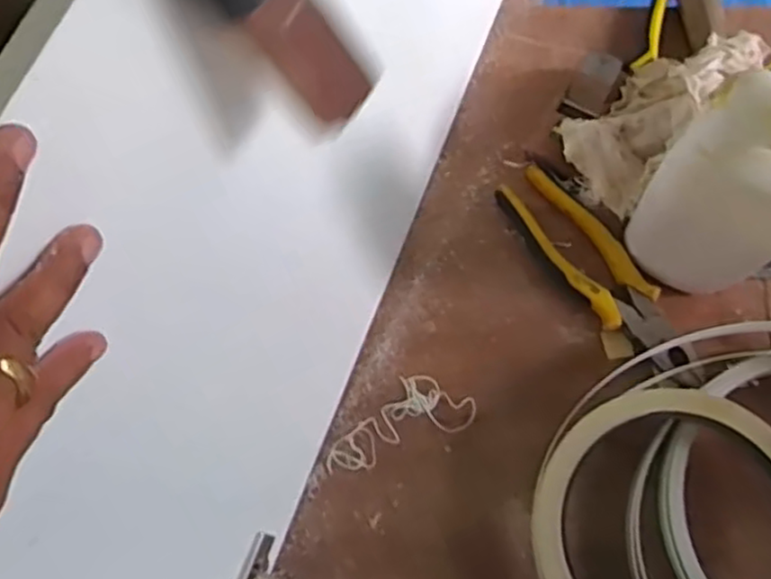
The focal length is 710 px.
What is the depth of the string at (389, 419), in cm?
53.7
